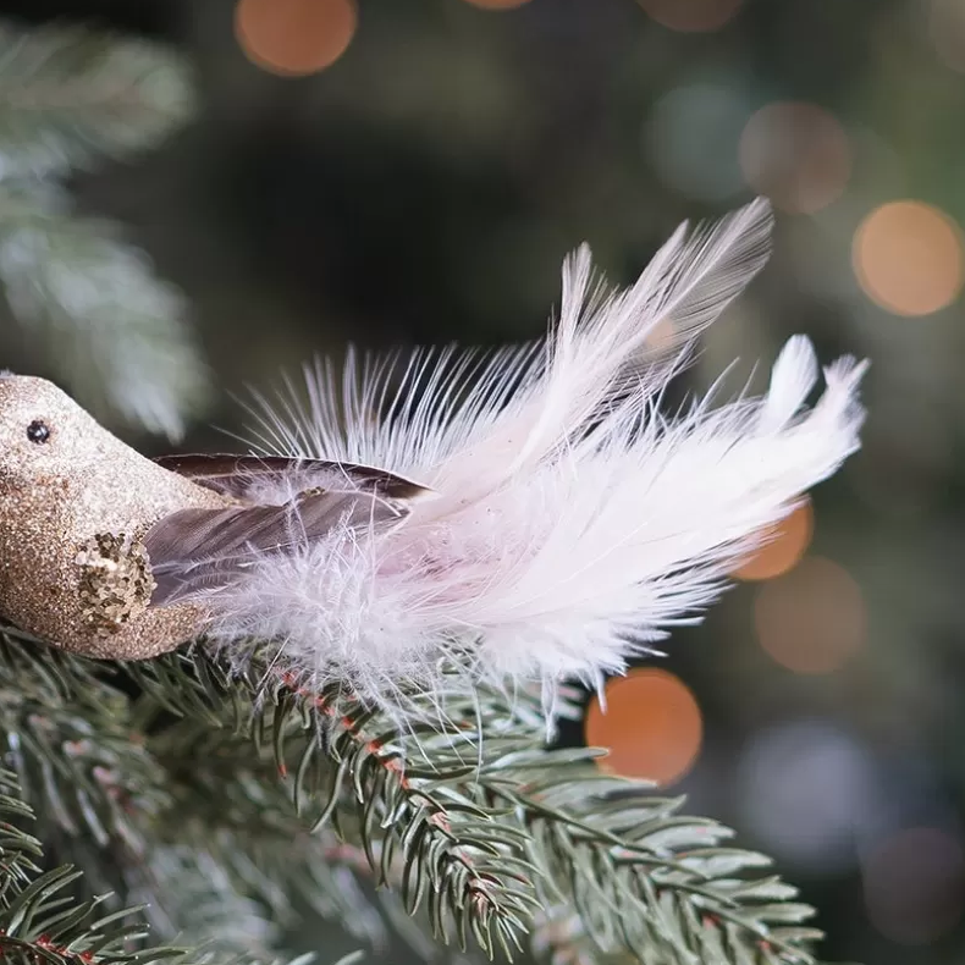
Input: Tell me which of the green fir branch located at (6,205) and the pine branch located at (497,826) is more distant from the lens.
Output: the green fir branch
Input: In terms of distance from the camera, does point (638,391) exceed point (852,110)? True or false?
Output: false
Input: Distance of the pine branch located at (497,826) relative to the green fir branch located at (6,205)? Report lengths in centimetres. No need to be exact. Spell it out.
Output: twenty-one centimetres
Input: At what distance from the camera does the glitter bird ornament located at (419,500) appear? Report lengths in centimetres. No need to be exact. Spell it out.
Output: thirty-one centimetres
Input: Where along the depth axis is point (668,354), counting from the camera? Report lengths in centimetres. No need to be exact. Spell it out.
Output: thirty-two centimetres
